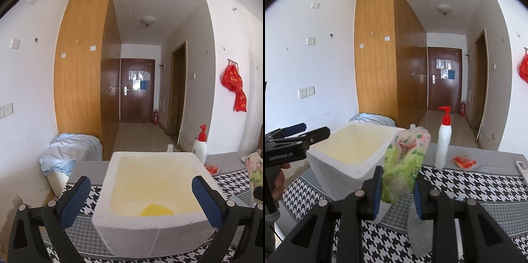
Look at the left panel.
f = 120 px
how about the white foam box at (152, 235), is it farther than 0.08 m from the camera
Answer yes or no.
yes
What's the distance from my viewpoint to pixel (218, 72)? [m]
1.07 m
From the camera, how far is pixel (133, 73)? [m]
3.49 m
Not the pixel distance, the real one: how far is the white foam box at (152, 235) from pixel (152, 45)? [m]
4.23 m
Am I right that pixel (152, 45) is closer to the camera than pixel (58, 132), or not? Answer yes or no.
no
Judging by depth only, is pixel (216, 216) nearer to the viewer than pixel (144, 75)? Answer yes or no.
yes
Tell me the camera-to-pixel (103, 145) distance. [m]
1.51 m
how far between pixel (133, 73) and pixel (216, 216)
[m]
3.89 m
